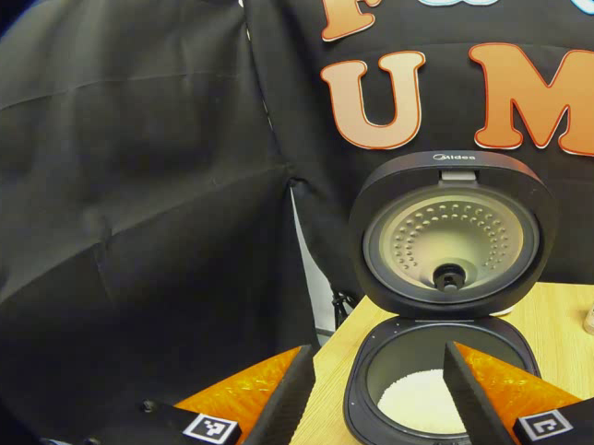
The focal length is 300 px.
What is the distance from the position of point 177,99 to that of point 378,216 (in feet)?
2.393

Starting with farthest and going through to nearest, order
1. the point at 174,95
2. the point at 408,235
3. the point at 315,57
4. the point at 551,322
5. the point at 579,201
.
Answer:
the point at 315,57 → the point at 174,95 → the point at 579,201 → the point at 551,322 → the point at 408,235

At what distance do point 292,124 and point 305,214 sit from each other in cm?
39.5

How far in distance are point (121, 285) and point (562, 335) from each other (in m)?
0.916

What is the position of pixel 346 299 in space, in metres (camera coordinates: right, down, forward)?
(0.215, 0.404, 1.291)

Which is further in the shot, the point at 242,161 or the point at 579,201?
the point at 242,161

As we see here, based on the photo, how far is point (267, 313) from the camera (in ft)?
3.591

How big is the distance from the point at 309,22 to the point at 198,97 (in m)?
0.484

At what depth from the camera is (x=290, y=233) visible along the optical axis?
1175 mm

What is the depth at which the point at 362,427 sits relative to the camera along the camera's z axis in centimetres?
22.2

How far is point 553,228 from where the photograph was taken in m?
0.215

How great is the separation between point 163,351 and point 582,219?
1.143 meters

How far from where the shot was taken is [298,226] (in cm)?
121.0

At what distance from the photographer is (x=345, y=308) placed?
51.95 inches

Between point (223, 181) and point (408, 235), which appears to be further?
point (223, 181)

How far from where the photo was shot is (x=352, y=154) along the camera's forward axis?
918 mm

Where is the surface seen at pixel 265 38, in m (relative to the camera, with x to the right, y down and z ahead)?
(-0.177, -0.805, 0.942)

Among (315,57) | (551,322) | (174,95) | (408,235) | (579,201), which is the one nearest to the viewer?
(408,235)

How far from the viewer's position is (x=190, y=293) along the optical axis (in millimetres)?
753

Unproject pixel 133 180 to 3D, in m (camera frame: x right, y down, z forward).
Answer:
(-0.399, -0.110, 0.622)

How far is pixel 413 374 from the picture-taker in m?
0.375

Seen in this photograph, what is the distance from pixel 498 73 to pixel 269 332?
4.079 feet

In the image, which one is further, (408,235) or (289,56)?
(289,56)
